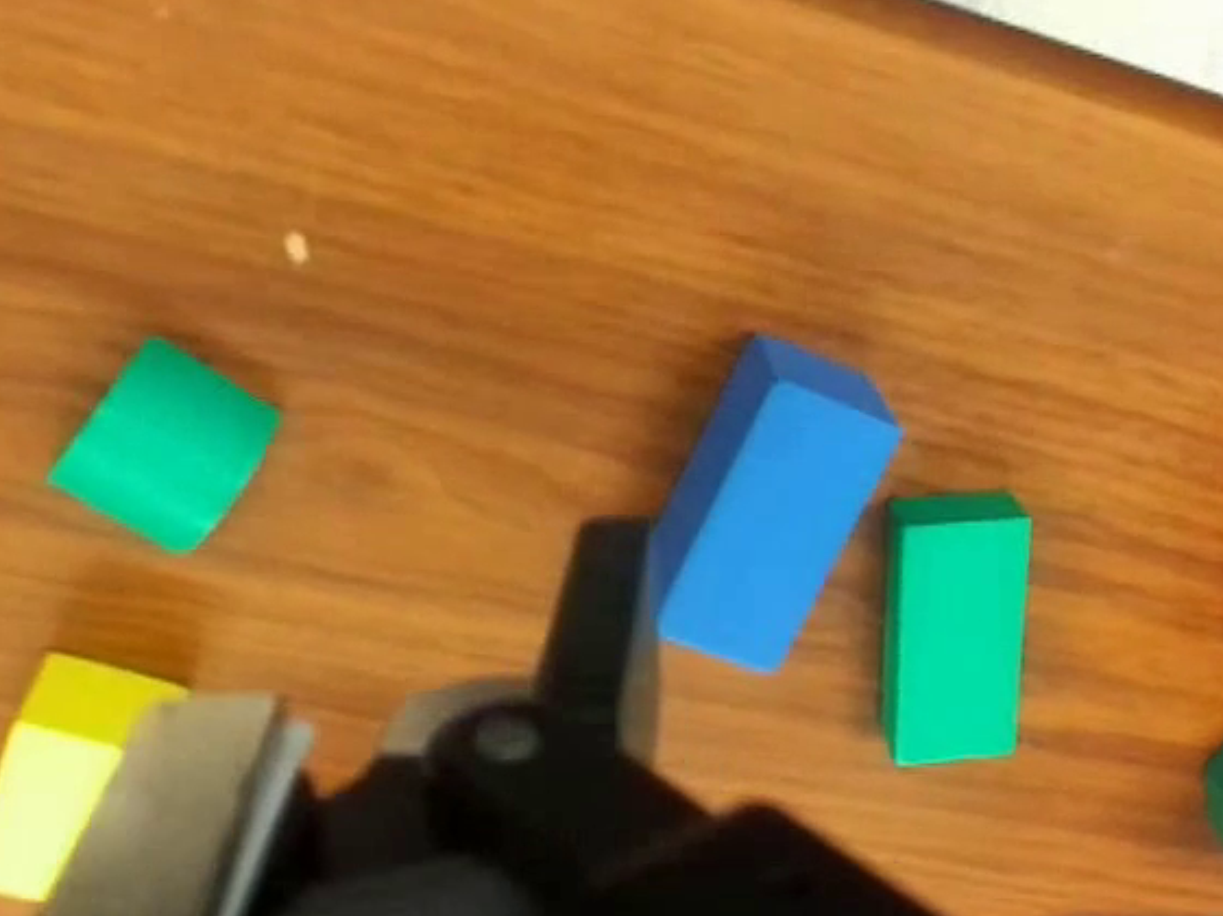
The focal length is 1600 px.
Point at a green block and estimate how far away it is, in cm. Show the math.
Pixel: (955, 624)
Edges: (886, 625), (1023, 630)
Size in the image = √((1023 − 886)² + (630 − 625)²) = 137 px
Actual size ≈ 3.2 cm
Distance = focal length × actual size ÷ size in the image = 1600 × 3.2 ÷ 137 = 37.4 cm
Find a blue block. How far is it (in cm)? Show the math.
Pixel: (798, 439)
Edges: (686, 467), (842, 545)
Size in the image = √((842 − 686)² + (545 − 467)²) = 174 px
Actual size ≈ 3.6 cm
Distance = focal length × actual size ÷ size in the image = 1600 × 3.6 ÷ 174 = 33.1 cm
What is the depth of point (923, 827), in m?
0.391
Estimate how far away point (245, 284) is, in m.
0.316
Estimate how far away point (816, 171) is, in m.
0.327
